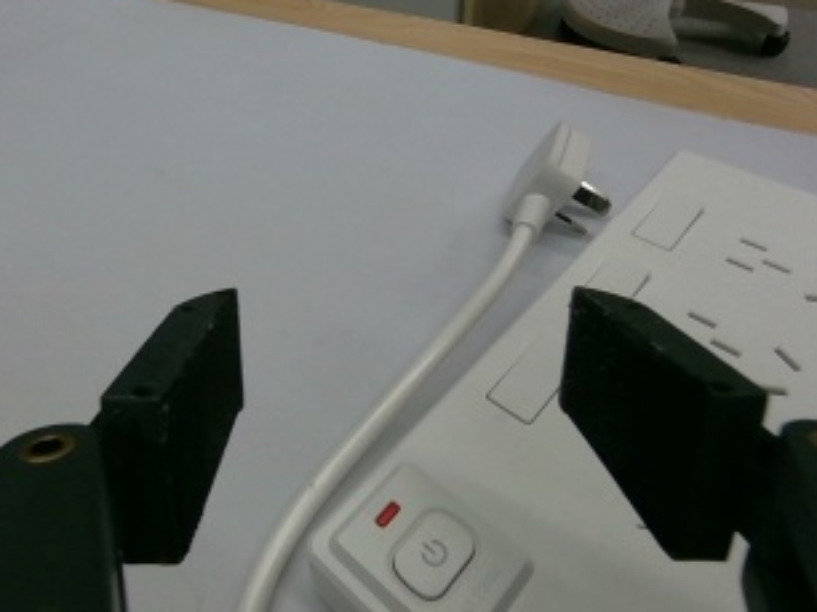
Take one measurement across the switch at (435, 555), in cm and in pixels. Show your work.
True size ≈ 1.3 cm
Edges: (408, 535), (459, 574)
Apparent size = √((459 - 408)² + (574 - 535)²) = 64 px
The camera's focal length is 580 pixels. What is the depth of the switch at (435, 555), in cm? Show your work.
Distance = focal length × true size / apparent size = 580 × 1.3 / 64 = 11.8 cm
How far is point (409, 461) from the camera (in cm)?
14.7
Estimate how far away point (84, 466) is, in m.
0.062
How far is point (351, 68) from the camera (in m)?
0.351
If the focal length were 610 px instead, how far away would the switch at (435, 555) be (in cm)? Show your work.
Distance = focal length × true size / apparent size = 610 × 1.3 / 64 = 12.4 cm
